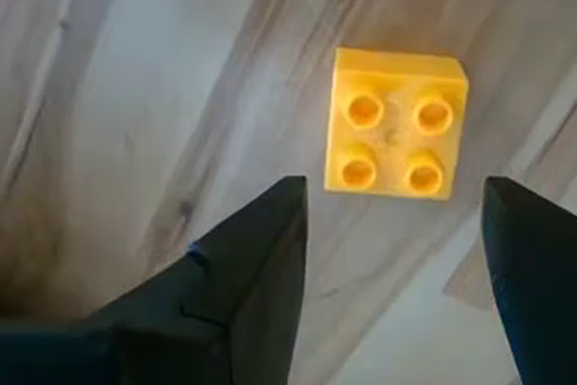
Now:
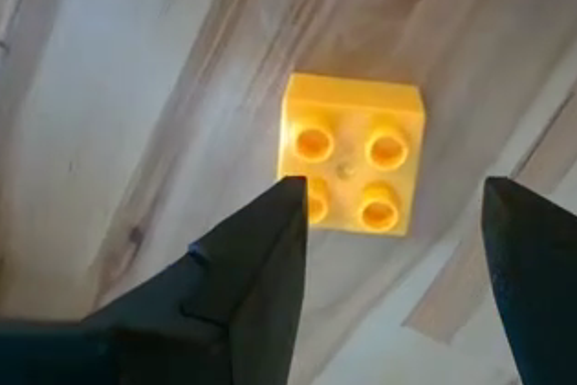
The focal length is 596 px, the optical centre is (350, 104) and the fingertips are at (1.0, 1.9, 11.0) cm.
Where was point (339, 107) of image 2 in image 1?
[387, 76]
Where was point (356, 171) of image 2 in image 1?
[403, 137]
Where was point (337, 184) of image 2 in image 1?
[384, 150]
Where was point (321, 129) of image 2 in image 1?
[371, 96]
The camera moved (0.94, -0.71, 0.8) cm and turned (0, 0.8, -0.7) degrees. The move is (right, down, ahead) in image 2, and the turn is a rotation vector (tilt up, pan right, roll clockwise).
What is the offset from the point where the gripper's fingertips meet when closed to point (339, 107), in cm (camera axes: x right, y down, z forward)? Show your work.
In image 1: (387, 76)
Lens distortion: small
Corrected for the turn = (387, 76) rotated by (0, -0.8, 0.7) degrees = (379, 76)
Shift in x = 379 − 339 = 40 px
Pixels from centre = 379 − 350 = 29 px
Depth = (focal length × move right − pixels from centre × move ahead) ÷ shift = (596 × 0.94 − 29 × 0.8) ÷ 40 = (560.24 − 23.2) ÷ 40 = 537.04 ÷ 40 = 13.4 cm
Right of the camera = (x − centre x) × depth ÷ focal length = (339 − 350) × 13.4 ÷ 596 = -0.2 cm
Down from the camera = (y − centre y) × depth ÷ focal length = (107 − 104) × 13.4 ÷ 596 = 0.1 cm
Offset = (right, down, depth) − fingertips = (-0.2, 0.1, 13.4) − (1.0, 1.9, 11.0) = (-1.2, -1.8, 2.4) cm
Between the fingers? no
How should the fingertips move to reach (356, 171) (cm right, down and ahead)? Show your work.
In image 1: (403, 137)
Lens distortion: small
Corrected for the turn = (403, 137) rotated by (0, -0.8, 0.7) degrees = (394, 138)
Shift in x = 394 − 356 = 38 px
Pixels from centre = 394 − 350 = 44 px
Depth = (focal length × move right − pixels from centre × move ahead) ÷ shift = (596 × 0.94 − 44 × 0.8) ÷ 38 = (560.24 − 35.2) ÷ 38 = 525.04 ÷ 38 = 13.8 cm
Right of the camera = (x − centre x) × depth ÷ focal length = (356 − 350) × 13.8 ÷ 596 = 0.1 cm
Down from the camera = (y − centre y) × depth ÷ focal length = (171 − 104) × 13.8 ÷ 596 = 1.6 cm
Offset = (right, down, depth) − fingertips = (0.1, 1.6, 13.8) − (1.0, 1.9, 11.0) = (-0.9, -0.3, 2.8) cm
Between the fingers? no
